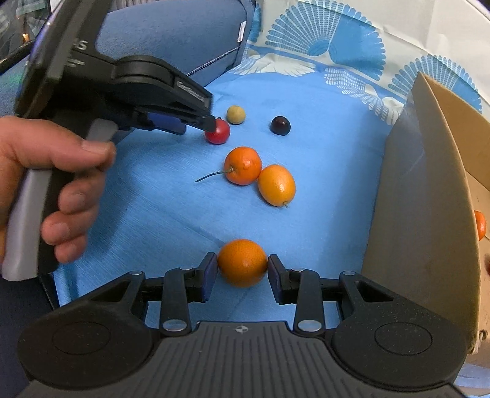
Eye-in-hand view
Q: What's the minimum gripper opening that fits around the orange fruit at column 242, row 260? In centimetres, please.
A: About 2.9 centimetres.
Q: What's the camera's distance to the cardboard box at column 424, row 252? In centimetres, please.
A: About 10.3 centimetres.
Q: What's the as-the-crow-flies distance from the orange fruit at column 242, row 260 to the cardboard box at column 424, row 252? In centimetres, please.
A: About 11.3 centimetres.
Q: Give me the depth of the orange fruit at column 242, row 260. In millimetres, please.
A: About 130 millimetres.
